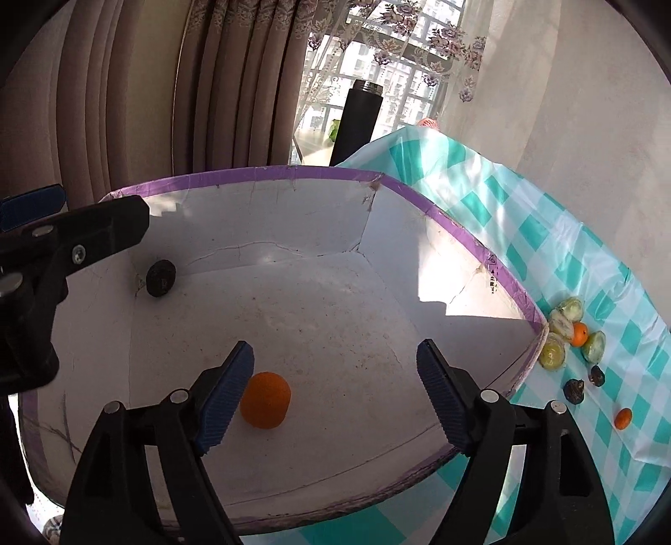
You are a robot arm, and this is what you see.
What's the depth to the surface at (547, 266), in inches? Just the number.
Answer: 15.3
How far from the camera would you say the surface at (333, 84) is, in inches? Just the number.
Answer: 36.1
Is it the case that the surface at (380, 291) is closer to the camera than the surface at (233, 361)? Yes or no?
Answer: no
Work out how far the surface at (264, 136) is from the surface at (331, 169). I need it in inches. Just the number.
Answer: 21.0
